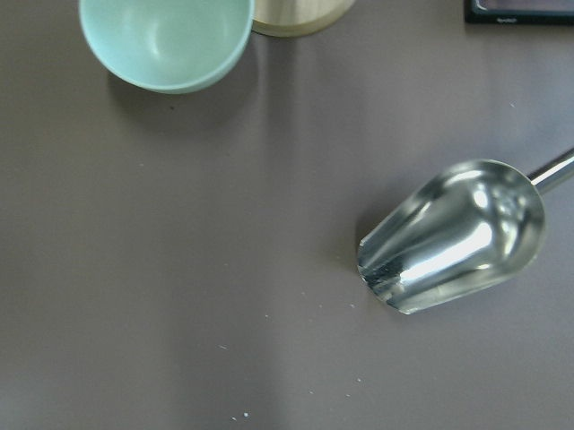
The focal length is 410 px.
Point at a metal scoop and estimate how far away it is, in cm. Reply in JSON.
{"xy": [453, 236], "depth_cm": 33.3}
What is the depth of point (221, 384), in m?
0.359
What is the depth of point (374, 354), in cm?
35.7
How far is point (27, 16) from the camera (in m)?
0.379
